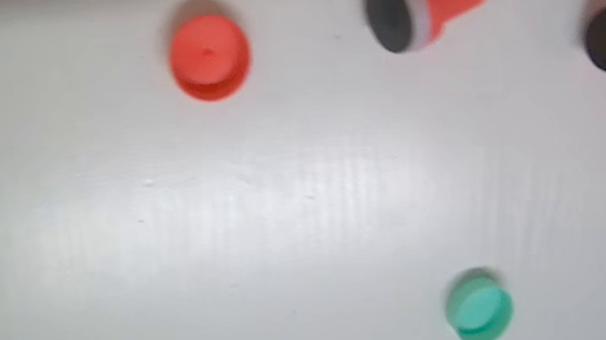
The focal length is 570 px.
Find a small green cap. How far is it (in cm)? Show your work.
Location: (479, 304)
Edges: (455, 329), (502, 288)
Size in the image = √((502 − 455)² + (329 − 288)²) = 62 px
True size ≈ 2.5 cm
Distance from the camera = focal length × true size ÷ size in the image = 570 × 2.5 ÷ 62 = 23.0 cm
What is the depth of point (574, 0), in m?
0.209
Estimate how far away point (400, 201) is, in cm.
21.6
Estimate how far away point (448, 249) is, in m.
0.226
